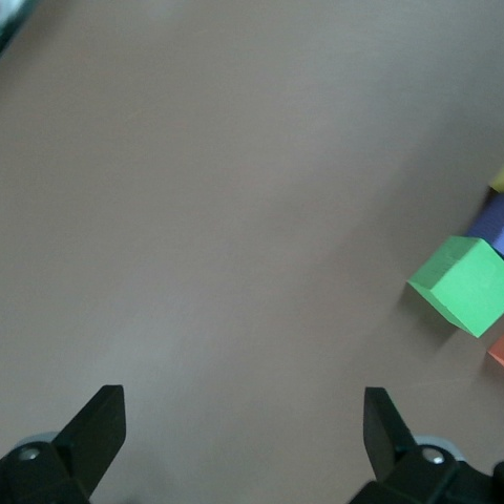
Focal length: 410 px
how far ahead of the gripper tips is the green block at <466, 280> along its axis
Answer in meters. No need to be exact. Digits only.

0.18

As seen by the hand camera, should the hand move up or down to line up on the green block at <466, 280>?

up

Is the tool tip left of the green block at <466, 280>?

Yes.

